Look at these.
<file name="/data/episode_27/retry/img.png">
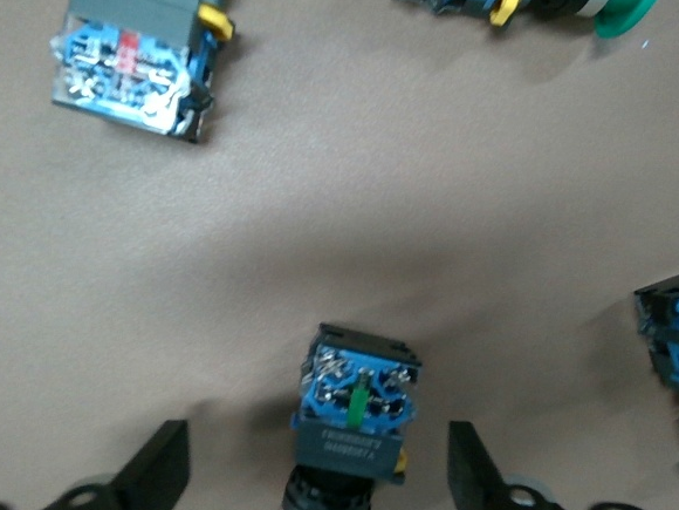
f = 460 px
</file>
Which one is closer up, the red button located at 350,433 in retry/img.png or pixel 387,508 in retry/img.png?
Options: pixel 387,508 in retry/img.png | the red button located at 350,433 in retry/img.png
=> the red button located at 350,433 in retry/img.png
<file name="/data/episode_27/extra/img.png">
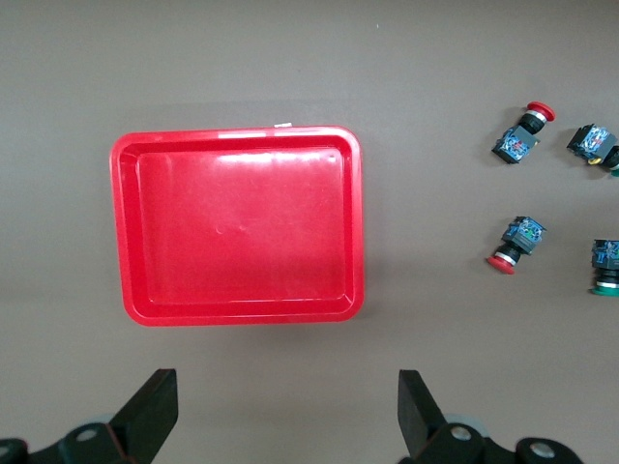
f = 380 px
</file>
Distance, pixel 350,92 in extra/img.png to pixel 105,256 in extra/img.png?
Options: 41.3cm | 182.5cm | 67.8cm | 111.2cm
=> 41.3cm
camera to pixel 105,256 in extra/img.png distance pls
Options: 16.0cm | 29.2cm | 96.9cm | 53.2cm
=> 53.2cm
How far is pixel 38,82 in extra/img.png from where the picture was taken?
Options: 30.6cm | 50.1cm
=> 50.1cm
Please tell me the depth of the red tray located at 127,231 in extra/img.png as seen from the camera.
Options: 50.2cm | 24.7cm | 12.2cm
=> 50.2cm
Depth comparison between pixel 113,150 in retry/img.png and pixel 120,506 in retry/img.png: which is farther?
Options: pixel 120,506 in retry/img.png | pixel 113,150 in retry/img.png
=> pixel 113,150 in retry/img.png
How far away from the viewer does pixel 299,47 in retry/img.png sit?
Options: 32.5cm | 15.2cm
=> 15.2cm
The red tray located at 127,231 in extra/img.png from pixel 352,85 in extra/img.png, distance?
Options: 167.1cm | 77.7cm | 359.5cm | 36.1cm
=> 36.1cm
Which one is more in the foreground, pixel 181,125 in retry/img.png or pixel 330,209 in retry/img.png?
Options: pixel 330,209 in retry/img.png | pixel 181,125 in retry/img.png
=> pixel 181,125 in retry/img.png
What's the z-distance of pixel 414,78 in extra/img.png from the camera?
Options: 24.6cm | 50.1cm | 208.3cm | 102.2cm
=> 50.1cm
